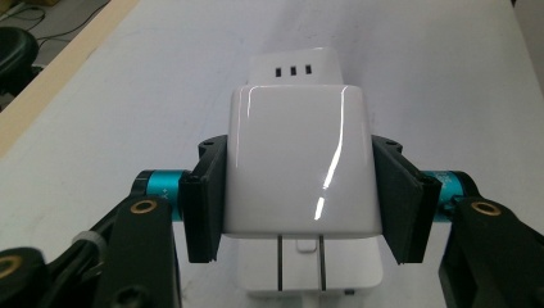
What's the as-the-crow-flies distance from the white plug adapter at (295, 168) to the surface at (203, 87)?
Around 241 millimeters.
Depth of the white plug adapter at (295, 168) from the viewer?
The depth is 93 millimeters.
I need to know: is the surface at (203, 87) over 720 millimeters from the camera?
No.
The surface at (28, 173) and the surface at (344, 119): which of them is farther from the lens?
The surface at (28, 173), I'd say.
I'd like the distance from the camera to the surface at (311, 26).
Roughly 343 millimeters from the viewpoint.
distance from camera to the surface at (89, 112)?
Estimated at 308 millimeters.
